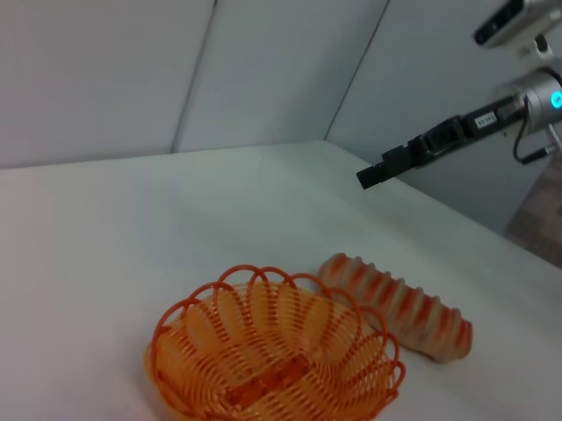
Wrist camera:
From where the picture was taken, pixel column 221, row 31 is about 59.1 cm away.
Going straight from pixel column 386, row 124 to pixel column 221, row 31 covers 43.1 cm.
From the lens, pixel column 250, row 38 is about 63.9 cm away.
